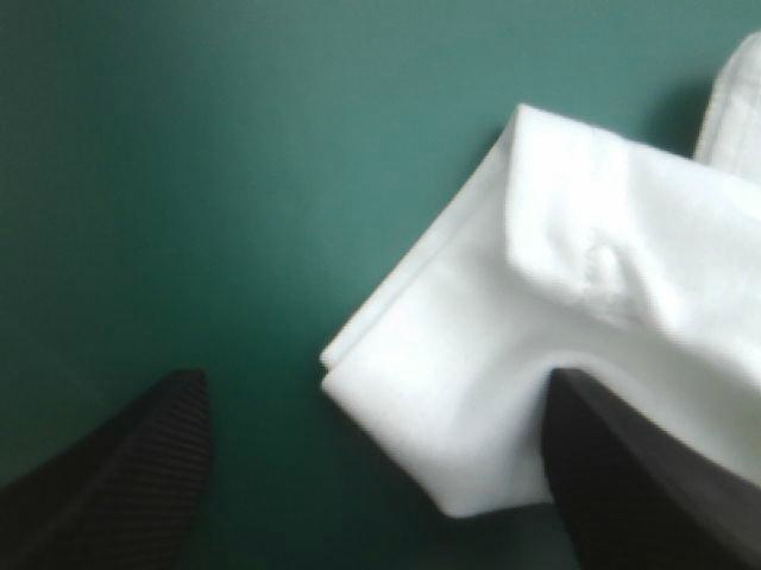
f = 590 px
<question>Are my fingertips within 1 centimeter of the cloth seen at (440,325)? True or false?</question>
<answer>False.</answer>
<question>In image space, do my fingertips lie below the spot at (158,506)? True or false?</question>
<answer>False.</answer>
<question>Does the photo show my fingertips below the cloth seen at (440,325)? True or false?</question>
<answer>True.</answer>
